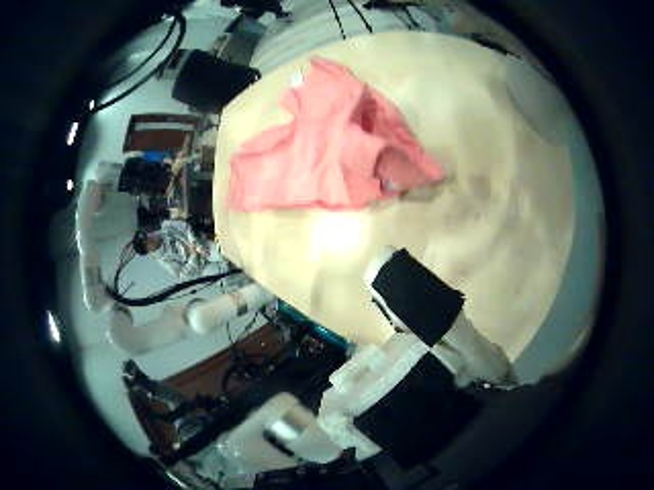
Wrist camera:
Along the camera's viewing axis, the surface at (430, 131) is 177 mm out.
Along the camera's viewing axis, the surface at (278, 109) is 338 mm out.
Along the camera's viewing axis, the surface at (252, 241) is 516 mm out.
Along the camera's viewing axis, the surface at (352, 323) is 335 mm out.
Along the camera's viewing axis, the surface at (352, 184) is 191 mm out.
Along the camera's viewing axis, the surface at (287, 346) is 422 mm out.
